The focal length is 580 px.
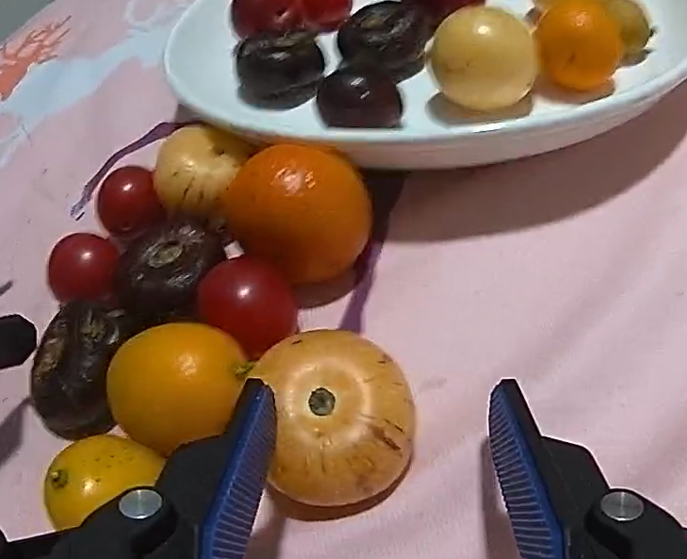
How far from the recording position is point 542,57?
19.6 centimetres

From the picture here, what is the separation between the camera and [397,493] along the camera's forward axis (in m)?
0.136

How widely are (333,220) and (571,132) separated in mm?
77

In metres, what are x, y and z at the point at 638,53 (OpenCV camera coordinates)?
(0.124, -0.095, 0.209)

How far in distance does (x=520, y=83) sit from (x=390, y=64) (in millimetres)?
62

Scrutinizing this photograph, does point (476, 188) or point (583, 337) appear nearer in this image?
point (583, 337)

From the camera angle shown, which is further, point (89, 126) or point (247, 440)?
point (89, 126)

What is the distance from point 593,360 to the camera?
14.6cm

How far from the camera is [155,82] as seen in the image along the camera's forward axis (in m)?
0.307

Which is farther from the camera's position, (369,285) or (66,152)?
(66,152)

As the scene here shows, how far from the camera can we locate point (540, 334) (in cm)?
15.7

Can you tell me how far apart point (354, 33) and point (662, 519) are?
0.713ft

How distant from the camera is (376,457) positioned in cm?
12.4

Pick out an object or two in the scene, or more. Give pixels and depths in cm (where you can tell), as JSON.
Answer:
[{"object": "white plate", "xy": [212, 88]}, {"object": "pale orange fruit", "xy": [339, 418], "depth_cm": 12.7}]

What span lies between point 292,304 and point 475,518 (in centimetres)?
7.9

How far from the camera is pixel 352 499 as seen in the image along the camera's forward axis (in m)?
0.127

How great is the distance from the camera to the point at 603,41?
18.2 centimetres

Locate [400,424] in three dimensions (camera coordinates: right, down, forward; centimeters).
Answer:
(1.2, 3.3, 12.8)
